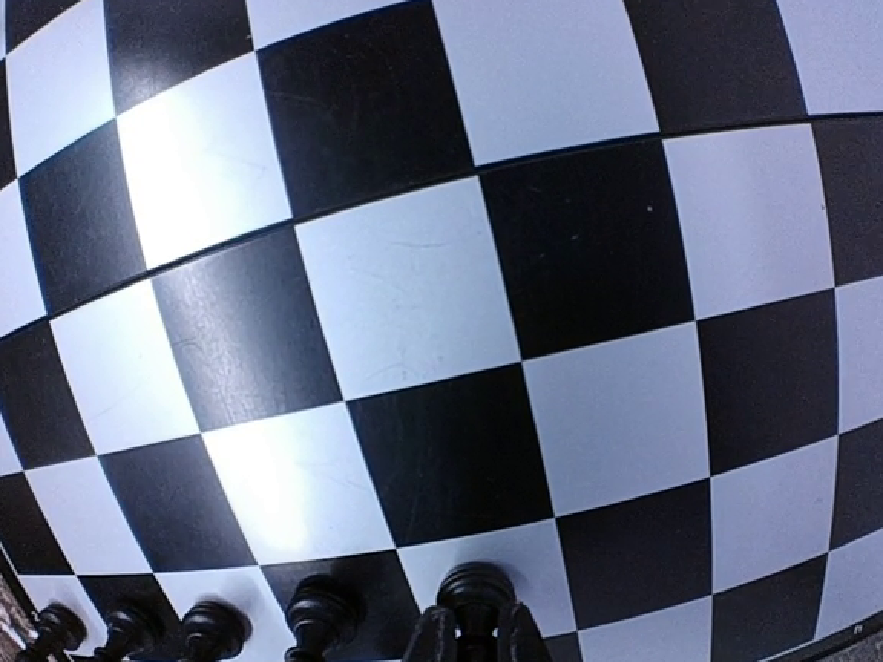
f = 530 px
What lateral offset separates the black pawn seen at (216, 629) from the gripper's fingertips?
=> 0.059 m to the left
